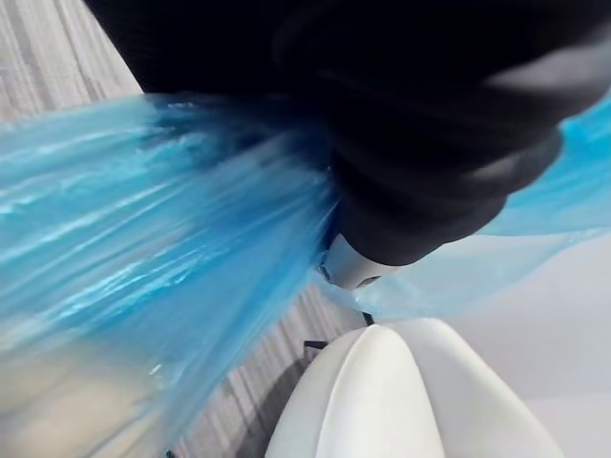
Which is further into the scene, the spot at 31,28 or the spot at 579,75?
the spot at 31,28
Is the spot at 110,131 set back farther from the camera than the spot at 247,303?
no
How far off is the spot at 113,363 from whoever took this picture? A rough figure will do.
approx. 77 mm
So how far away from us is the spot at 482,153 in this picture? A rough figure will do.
approx. 56 mm
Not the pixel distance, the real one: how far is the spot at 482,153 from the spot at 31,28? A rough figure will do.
approx. 1018 mm
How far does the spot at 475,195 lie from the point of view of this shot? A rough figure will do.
approx. 63 mm
